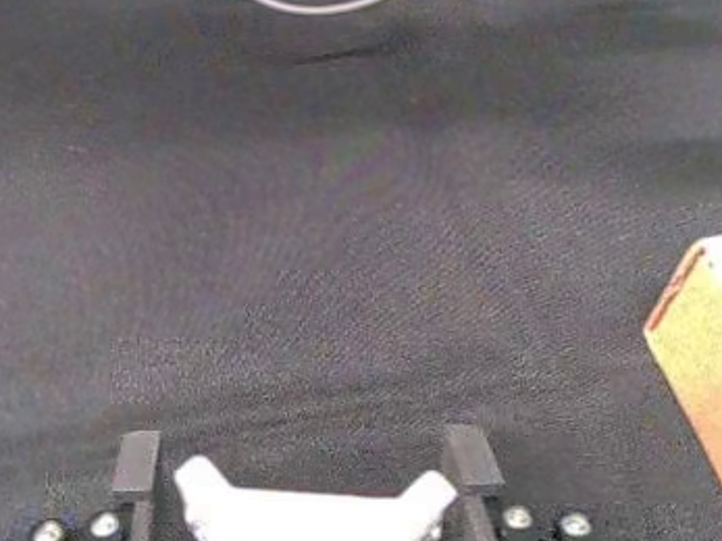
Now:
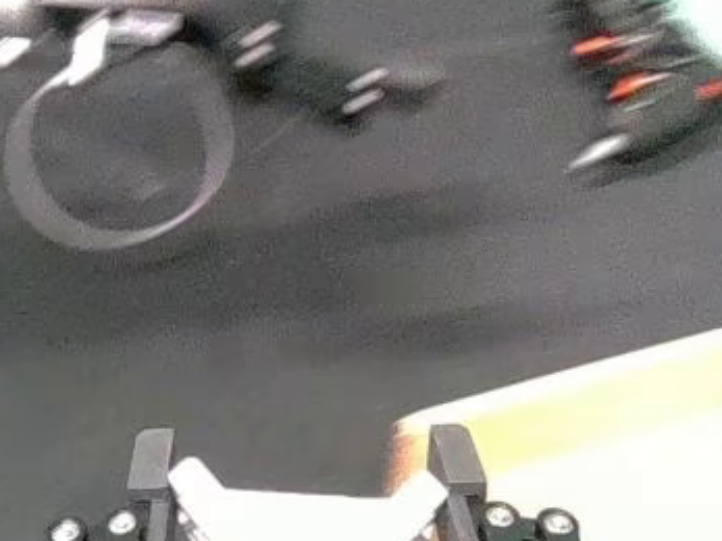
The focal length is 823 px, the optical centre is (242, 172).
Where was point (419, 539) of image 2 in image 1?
on the gripper
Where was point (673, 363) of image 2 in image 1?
out of view
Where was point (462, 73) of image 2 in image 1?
out of view
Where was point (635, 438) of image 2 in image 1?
out of view
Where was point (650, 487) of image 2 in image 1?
out of view
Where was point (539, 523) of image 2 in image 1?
on the gripper
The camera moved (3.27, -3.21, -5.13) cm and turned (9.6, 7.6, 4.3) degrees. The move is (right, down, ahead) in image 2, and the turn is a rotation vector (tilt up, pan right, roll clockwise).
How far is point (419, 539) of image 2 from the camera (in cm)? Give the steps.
In image 1: it moves with the camera, so can't triangulate
Depth by eye ≈ 14.1 cm
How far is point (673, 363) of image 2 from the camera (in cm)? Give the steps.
In image 1: out of view, so can't triangulate
Depth by eye ≈ 26.8 cm
